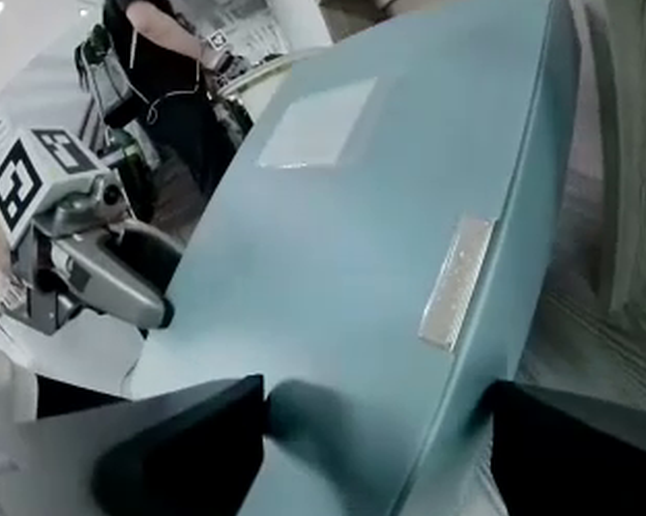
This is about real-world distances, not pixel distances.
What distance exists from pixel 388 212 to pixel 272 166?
0.247ft

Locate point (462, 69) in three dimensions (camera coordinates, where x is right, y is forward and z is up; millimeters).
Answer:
(48, 93, 68)

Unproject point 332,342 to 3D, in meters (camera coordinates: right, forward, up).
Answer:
(0.002, 0.093, -0.026)

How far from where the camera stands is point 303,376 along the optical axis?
9.6cm

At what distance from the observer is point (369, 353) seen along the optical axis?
0.082 m

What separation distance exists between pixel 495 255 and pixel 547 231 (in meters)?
0.038

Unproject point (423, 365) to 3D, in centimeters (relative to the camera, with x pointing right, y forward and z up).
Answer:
(2.3, 7.0, -2.6)

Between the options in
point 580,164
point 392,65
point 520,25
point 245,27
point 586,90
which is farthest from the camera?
point 245,27

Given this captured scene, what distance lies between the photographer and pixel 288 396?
0.320ft

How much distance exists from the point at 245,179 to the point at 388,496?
149mm

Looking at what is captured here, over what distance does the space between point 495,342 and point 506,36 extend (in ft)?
0.347

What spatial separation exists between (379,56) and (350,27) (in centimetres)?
57.4

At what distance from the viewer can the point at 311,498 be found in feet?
0.254

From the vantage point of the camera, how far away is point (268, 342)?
0.111m

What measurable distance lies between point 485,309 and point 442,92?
0.077 m

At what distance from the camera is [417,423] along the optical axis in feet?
0.217

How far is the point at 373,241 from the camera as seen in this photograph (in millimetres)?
96

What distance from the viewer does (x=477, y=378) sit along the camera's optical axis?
0.233 feet

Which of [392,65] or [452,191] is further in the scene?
[392,65]

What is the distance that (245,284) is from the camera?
129mm

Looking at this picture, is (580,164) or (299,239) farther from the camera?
(580,164)

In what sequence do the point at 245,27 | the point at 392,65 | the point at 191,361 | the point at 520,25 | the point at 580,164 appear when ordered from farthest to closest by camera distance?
1. the point at 245,27
2. the point at 580,164
3. the point at 191,361
4. the point at 392,65
5. the point at 520,25

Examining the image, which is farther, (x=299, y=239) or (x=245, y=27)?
(x=245, y=27)
